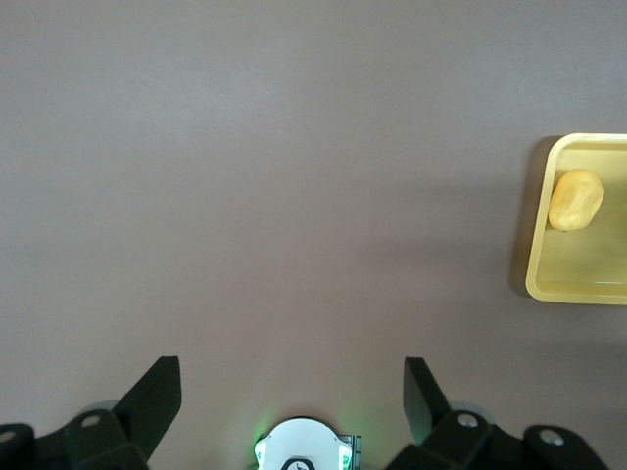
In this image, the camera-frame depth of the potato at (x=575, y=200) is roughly 53 cm.
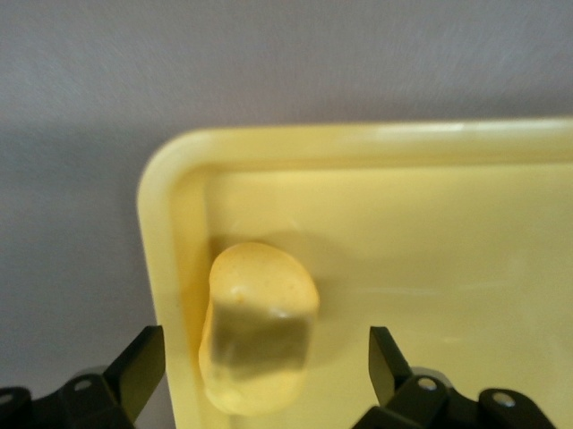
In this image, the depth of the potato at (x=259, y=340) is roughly 18 cm.
